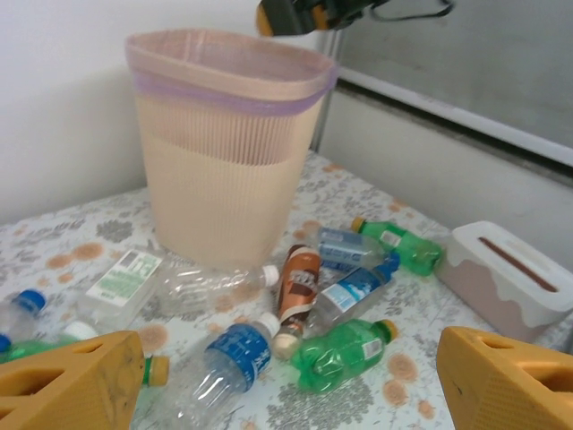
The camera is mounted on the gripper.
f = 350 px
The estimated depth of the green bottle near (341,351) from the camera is 0.393 meters.
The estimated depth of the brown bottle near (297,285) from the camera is 0.477 meters.
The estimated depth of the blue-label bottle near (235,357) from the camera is 0.367 meters.
